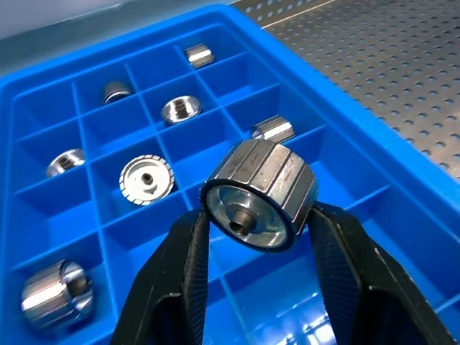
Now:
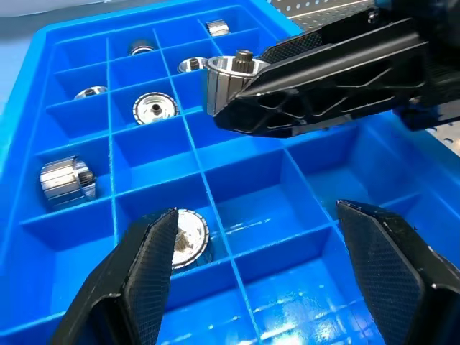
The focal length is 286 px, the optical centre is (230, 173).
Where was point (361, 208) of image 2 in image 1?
on the gripper
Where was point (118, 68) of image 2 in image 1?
[93, 124]
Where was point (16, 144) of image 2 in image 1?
out of view
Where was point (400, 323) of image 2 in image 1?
on the gripper
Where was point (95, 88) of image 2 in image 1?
[71, 153]
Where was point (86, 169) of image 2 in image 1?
[77, 273]
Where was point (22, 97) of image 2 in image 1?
out of view
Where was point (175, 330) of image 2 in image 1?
out of view
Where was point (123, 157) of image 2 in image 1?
[118, 246]
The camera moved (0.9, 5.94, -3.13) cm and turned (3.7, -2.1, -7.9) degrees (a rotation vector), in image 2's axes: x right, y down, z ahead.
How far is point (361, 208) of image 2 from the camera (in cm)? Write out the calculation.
Same point in image 1: it moves with the camera, so can't triangulate
Depth ≈ 8.9 cm
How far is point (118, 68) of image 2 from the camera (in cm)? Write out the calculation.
Same point in image 1: (93, 124)
Lens distortion: small
Corrected for the turn = (93, 124) rotated by (-3.7, 2.1, 7.9) degrees = (114, 126)
Shift in y = 126 − 68 = 58 px
Pixels from centre = 126 − 173 = -47 px
Depth = (focal length × move down − pixels from centre × move ahead) ÷ shift = (286 × 5.94 − (-47) × (-3.13)) ÷ 58 = (1698.84 − 147.11) ÷ 58 = 1551.73 ÷ 58 = 26.8 cm
